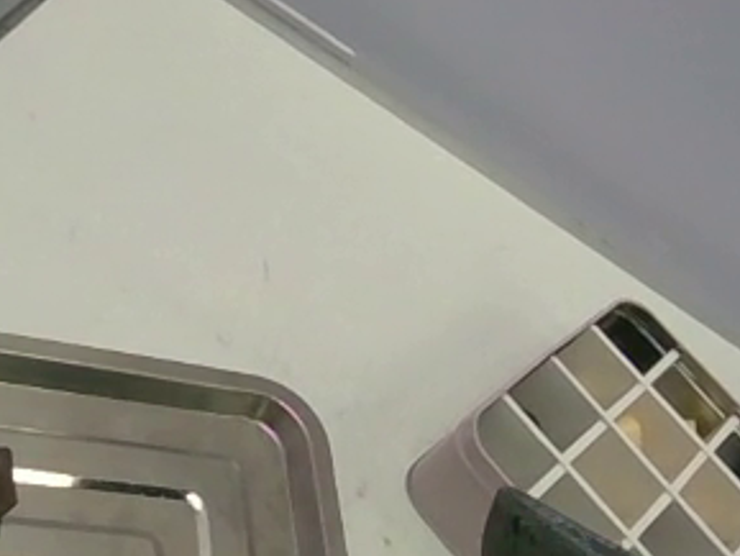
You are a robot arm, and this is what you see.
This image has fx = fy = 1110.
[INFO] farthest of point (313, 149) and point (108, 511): Point (313, 149)
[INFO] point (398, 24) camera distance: 758 mm
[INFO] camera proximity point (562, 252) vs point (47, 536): Point (47, 536)
